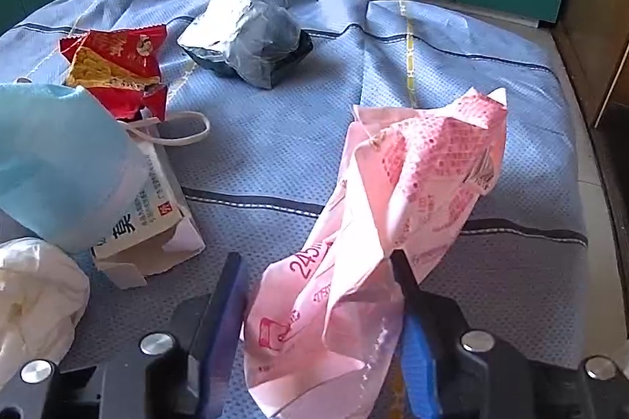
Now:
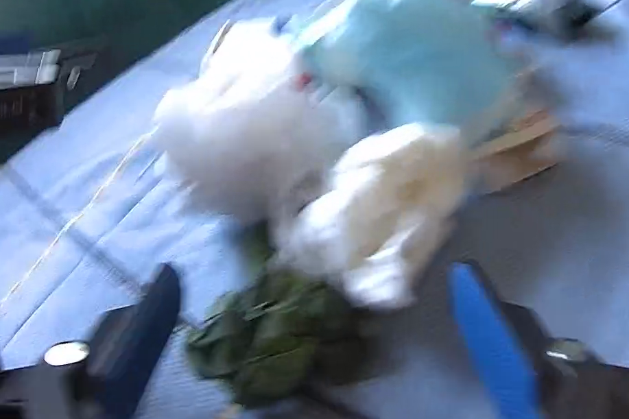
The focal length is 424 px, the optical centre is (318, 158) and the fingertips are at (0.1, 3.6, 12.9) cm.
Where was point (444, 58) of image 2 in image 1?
[35, 167]
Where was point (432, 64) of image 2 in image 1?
[27, 175]
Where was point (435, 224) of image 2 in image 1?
[25, 347]
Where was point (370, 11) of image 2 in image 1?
out of view
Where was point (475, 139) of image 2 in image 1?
[98, 238]
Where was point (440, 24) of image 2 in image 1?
[19, 133]
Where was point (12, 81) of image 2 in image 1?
out of view
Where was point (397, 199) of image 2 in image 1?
[3, 320]
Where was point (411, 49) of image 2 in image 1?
out of view
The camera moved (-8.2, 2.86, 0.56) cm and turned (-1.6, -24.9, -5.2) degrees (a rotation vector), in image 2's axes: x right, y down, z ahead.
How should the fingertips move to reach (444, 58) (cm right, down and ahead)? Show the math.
Same point in image 1: (35, 167)
Lens distortion: too large to triangulate
Depth ≈ 13.6 cm
Right of the camera ≈ 4.2 cm
Down from the camera ≈ -3.4 cm
From the fingertips = (right, down, depth) - fingertips = (4.2, -3.4, 13.6) - (0.1, 3.6, 12.9) = (4.1, -7.0, 0.7) cm
Would closing now pinch that exact spot? no
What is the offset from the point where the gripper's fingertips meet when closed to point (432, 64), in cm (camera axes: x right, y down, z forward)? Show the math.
Same point in image 1: (27, 175)
Lens distortion: too large to triangulate
Depth ≈ 13.6 cm
Right of the camera ≈ 3.8 cm
Down from the camera ≈ -3.1 cm
From the fingertips = (right, down, depth) - fingertips = (3.8, -3.1, 13.6) - (0.1, 3.6, 12.9) = (3.7, -6.7, 0.7) cm
Would closing now pinch that exact spot? no
